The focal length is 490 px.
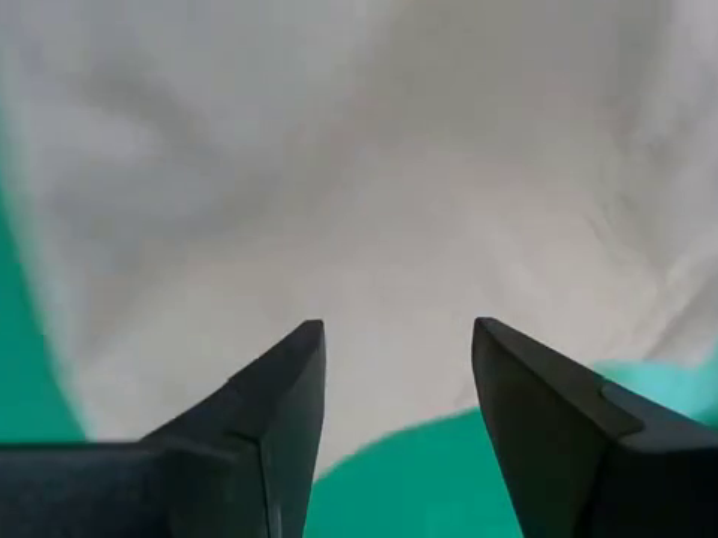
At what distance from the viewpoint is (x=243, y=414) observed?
0.064 meters

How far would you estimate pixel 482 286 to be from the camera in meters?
0.204

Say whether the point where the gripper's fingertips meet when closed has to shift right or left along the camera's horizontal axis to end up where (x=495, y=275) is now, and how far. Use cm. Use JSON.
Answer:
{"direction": "right", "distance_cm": 4.8}

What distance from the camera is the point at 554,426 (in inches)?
2.88

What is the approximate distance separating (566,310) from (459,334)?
0.059m

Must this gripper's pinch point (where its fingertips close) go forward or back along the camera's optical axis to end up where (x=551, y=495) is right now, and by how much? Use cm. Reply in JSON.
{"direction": "back", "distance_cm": 3.4}

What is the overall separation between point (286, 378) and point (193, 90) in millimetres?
105

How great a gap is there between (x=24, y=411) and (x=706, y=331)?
0.329 meters

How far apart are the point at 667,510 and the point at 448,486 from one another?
0.191 meters

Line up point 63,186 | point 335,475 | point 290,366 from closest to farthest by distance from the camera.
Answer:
point 290,366 → point 63,186 → point 335,475

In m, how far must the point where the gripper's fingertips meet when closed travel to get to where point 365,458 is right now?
0.112

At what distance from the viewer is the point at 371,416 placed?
199mm

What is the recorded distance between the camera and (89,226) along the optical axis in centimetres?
14.2

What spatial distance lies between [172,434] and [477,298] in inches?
6.41

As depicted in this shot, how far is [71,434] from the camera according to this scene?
15.5 cm

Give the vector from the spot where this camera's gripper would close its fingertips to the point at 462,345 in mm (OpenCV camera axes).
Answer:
(35, 14, 99)

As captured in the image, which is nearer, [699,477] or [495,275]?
[699,477]

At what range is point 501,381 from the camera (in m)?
0.092

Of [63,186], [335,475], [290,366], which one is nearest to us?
[290,366]

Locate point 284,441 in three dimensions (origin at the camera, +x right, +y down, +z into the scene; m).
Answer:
(-0.011, 0.025, 0.069)

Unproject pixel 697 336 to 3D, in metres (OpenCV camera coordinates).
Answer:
(0.193, 0.039, 0.275)

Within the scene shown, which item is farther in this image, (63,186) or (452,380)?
(452,380)

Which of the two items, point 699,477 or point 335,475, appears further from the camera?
point 335,475

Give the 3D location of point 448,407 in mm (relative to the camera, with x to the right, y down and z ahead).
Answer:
(39, 61, 214)

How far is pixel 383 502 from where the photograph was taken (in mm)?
213

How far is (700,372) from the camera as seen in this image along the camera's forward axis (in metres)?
0.285
